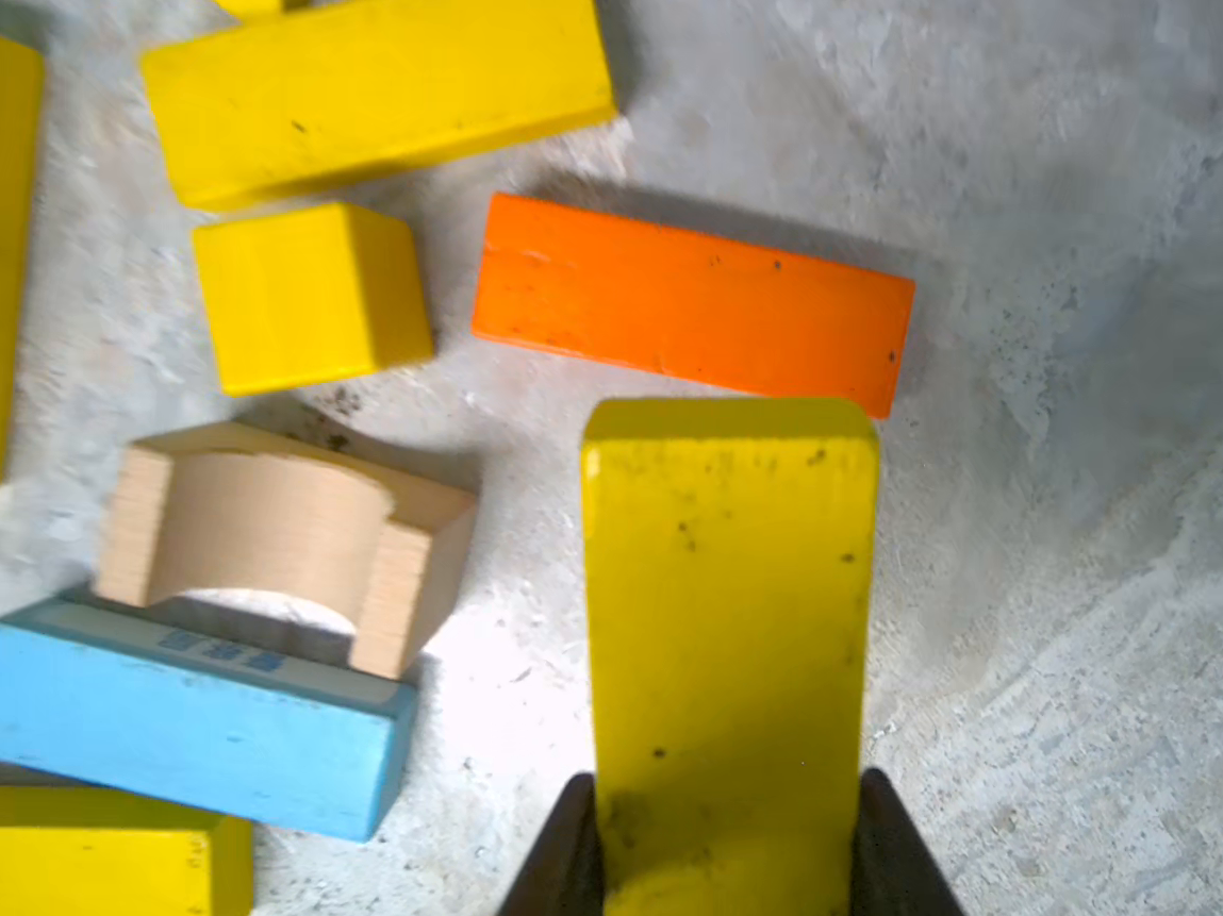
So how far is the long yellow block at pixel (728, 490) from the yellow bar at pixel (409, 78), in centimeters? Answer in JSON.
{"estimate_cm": 11.7}

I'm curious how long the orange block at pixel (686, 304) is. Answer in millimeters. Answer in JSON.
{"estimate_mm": 89}

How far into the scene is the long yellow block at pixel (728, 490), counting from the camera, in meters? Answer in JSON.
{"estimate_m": 0.071}

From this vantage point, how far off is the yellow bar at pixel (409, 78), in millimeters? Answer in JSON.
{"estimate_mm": 143}

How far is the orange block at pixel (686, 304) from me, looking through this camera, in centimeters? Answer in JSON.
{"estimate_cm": 14.9}

